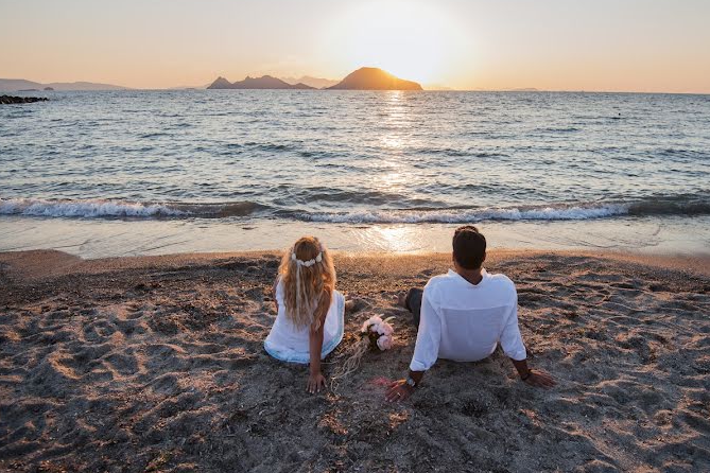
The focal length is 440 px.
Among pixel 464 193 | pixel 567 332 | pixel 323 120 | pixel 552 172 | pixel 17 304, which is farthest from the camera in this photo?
pixel 323 120

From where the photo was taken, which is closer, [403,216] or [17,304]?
[17,304]

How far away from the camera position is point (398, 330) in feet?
17.3

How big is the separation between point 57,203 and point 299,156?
10.2 m

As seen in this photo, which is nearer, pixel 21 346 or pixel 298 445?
pixel 298 445

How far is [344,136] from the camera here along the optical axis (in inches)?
1086

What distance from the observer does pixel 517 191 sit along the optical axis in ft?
44.7

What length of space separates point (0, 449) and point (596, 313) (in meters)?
6.11

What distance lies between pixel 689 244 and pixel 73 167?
1958 centimetres

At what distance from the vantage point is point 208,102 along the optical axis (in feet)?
225

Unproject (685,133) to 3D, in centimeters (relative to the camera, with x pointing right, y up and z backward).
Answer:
(2372, 744, -2963)

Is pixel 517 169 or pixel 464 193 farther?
pixel 517 169

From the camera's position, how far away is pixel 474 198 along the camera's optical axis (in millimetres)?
12726

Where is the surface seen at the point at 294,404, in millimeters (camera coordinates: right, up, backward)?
(-526, -1489, -4003)

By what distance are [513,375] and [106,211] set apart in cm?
1060

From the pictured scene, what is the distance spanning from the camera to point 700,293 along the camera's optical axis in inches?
238

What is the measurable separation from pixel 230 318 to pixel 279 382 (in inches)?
63.2

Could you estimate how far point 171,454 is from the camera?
3.51 metres

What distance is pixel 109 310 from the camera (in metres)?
5.80

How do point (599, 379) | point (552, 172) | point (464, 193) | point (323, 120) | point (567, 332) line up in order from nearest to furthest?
point (599, 379) → point (567, 332) → point (464, 193) → point (552, 172) → point (323, 120)

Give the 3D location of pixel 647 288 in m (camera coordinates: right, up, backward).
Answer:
(4.33, -0.77, -6.22)

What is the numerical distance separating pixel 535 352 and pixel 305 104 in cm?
6293

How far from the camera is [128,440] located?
3.67 meters
